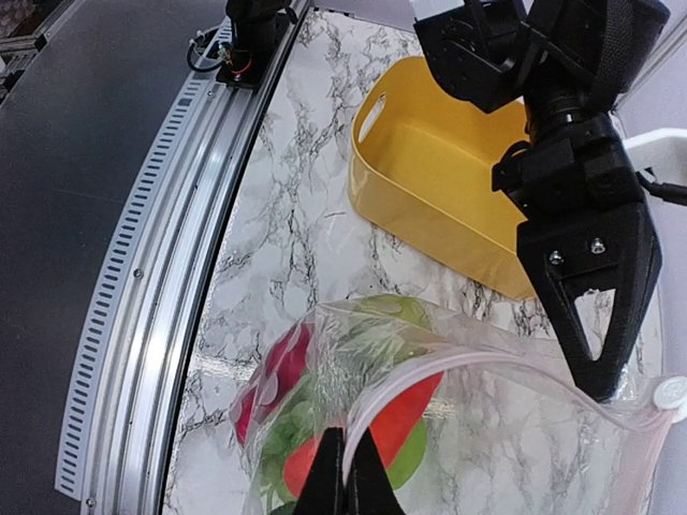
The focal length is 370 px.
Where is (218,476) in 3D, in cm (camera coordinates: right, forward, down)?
(-12.0, 32.2, 22.9)

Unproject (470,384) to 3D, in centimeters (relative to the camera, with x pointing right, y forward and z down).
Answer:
(15.7, 38.9, 15.0)

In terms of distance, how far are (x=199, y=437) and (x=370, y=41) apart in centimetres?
64.0

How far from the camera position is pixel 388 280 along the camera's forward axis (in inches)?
16.53

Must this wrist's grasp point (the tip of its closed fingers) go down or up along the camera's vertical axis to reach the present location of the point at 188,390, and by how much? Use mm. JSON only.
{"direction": "down", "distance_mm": 90}

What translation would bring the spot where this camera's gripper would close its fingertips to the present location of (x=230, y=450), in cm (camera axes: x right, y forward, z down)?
(-10.8, 24.0, 14.9)

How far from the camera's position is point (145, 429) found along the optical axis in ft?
1.07

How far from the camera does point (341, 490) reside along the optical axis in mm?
69

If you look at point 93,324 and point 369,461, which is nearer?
point 369,461

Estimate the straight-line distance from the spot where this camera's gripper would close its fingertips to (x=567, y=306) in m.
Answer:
0.12

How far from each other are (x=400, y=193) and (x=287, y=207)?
0.503 feet

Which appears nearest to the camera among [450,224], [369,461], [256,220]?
[369,461]

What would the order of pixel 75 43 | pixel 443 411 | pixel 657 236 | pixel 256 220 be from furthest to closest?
1. pixel 75 43
2. pixel 256 220
3. pixel 443 411
4. pixel 657 236

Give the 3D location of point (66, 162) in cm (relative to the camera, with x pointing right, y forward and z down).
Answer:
(-37.9, 41.6, -13.0)

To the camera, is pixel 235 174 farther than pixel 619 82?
Yes

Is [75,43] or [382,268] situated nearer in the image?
[382,268]

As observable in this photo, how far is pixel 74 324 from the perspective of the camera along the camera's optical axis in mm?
350

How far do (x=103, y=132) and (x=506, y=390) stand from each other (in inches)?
25.01

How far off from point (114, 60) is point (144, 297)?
16.75 inches

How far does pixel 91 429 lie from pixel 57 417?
0.05 meters

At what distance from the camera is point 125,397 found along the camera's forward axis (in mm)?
334

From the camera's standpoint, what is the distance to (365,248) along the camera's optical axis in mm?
429

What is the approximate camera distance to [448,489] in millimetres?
343

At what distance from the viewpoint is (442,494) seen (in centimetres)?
34.1

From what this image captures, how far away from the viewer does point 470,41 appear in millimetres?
197

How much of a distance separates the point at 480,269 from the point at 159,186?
0.40 m

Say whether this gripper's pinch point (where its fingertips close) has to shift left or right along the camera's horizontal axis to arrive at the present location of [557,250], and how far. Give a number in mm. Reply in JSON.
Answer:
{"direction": "right", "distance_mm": 101}
